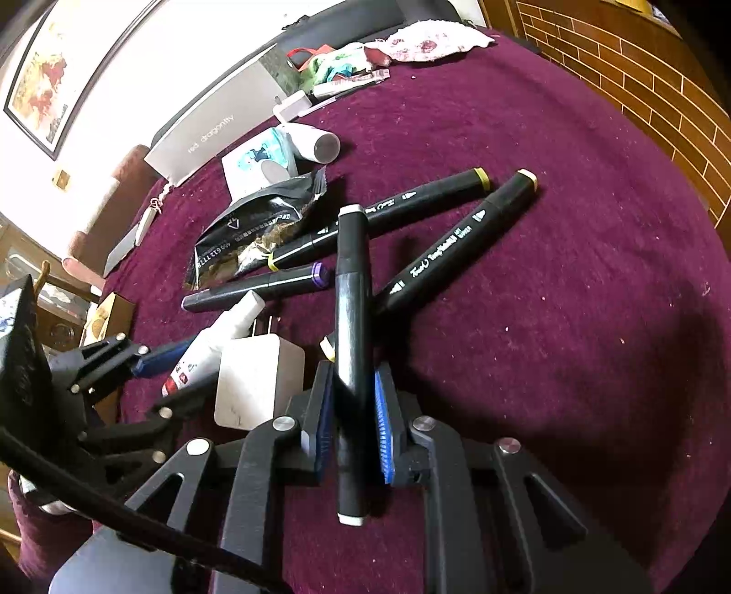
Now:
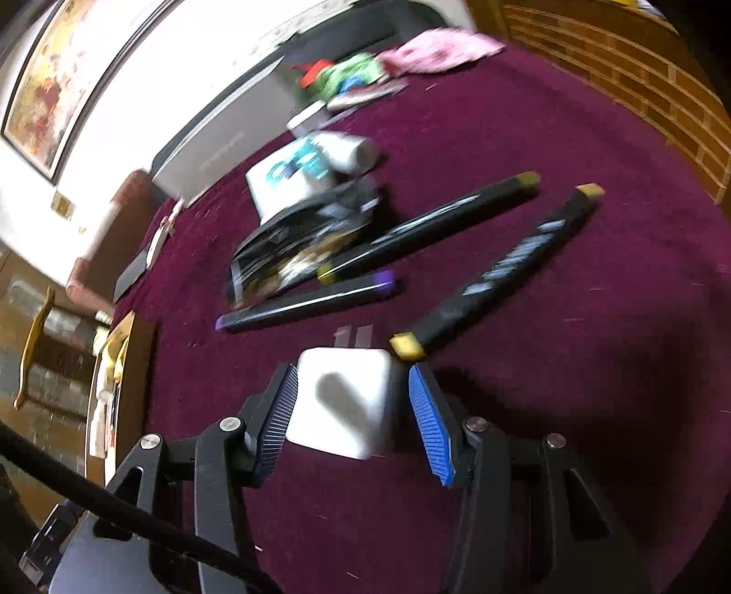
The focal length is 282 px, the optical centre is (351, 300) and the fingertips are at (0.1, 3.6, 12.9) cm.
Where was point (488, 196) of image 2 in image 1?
[437, 189]
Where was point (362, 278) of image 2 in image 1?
[306, 267]
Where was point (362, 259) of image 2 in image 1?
[304, 249]
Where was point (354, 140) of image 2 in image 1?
[318, 132]
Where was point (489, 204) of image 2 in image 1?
[438, 197]
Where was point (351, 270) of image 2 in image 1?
[294, 259]
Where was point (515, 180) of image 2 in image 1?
[473, 173]
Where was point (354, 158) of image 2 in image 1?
[316, 150]
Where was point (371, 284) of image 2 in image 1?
[307, 274]
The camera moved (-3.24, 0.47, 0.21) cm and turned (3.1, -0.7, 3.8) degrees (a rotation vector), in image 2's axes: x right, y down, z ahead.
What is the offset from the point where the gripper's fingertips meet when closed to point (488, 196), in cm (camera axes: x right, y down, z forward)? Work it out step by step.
Match in image 1: (437, 189)
Lens distortion: too large to triangulate
Depth ~ 14.0 cm
Right of the camera ~ 7.8 cm
Down from the camera ~ -5.9 cm
From the fingertips = (right, down, depth) - fingertips = (7.8, -5.9, 14.0) - (0.1, 3.6, 12.9) = (7.7, -9.5, 1.1) cm
Between the fingers? no
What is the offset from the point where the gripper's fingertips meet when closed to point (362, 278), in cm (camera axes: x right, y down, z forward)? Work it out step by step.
Match in image 1: (306, 267)
Lens distortion: small
With the camera's turn undone = (306, 267) rotated by (-3.1, 0.7, -3.8) degrees = (308, 285)
Disparity in x = 308 - 362 = -54 px
Pixels from centre = 308 - 351 = -43 px
Depth = (focal length * move right - pixels from centre * move ahead) / disparity = (282 * (-3.24) - (-43) * 0.21) / (-54) = (-913.68 - (-9.03)) / (-54) = -904.65 / (-54) = 16.8 cm
Right of the camera = (x - centre x) * depth / focal length = (362 - 351) * 16.8 / 282 = 0.7 cm
Down from the camera = (y - centre y) * depth / focal length = (278 - 300) * 16.8 / 282 = -1.3 cm
From the fingertips = (right, down, depth) - fingertips = (0.7, -1.3, 16.8) - (0.1, 3.6, 12.9) = (0.6, -4.9, 3.9) cm
Between the fingers? no
